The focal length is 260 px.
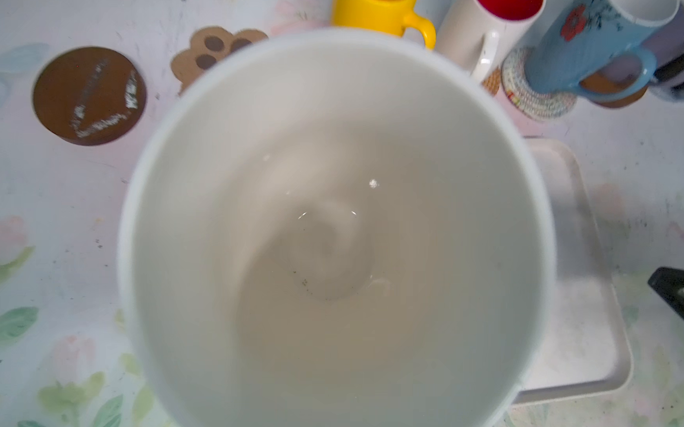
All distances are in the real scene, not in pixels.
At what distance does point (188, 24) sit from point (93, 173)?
0.197 meters

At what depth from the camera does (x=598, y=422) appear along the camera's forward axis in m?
0.275

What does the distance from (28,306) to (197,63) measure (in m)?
0.284

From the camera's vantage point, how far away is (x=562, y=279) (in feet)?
1.013

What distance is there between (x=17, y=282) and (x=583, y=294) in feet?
1.917

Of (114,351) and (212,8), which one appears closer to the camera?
(114,351)

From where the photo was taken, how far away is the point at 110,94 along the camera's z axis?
28.0 cm

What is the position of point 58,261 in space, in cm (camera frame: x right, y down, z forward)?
(-27.3, 4.3, 23.8)

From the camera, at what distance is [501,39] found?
0.292m

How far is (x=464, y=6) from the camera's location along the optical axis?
0.281 m

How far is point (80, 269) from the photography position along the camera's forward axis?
0.239 m

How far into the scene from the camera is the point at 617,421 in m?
0.278

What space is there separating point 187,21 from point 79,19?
0.117m

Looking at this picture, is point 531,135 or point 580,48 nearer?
point 580,48

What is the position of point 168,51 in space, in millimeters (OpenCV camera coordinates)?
(-204, -177, 312)

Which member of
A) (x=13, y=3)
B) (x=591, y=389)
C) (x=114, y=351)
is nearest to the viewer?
(x=114, y=351)

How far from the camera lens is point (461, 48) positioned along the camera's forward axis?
0.999 ft

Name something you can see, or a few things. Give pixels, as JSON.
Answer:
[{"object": "cream mug", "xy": [328, 247]}]
